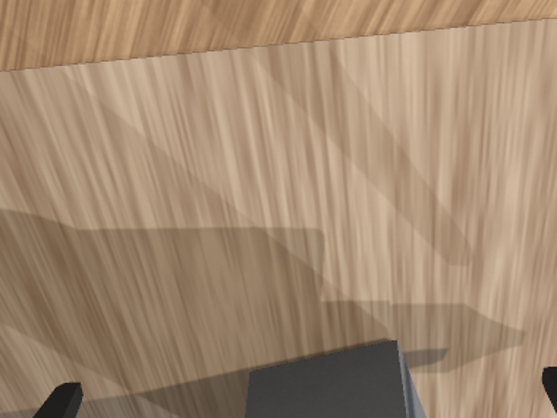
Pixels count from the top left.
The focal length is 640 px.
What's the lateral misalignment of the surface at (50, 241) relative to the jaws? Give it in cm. Something like 5.4cm left.
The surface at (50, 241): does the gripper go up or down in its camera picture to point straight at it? Direction: up.
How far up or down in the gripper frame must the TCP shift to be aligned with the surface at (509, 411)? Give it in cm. Offset is 2.4cm down.
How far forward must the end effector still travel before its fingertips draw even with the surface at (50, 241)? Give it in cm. About 1.1cm.
